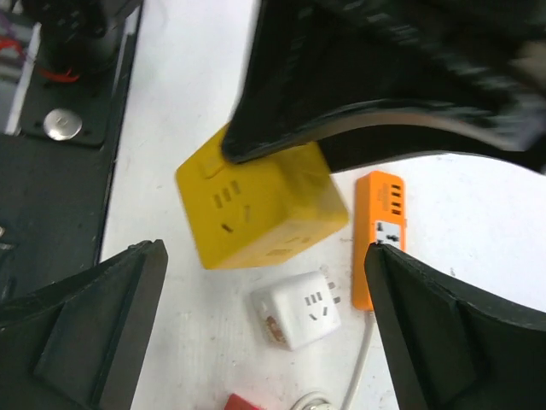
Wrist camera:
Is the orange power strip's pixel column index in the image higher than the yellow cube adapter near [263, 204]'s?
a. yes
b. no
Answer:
a
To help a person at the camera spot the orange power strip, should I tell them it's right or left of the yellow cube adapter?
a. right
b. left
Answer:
a
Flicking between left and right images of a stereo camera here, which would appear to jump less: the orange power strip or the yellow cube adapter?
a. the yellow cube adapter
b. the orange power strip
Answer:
b
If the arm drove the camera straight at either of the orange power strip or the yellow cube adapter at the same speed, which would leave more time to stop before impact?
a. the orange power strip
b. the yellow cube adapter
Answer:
a
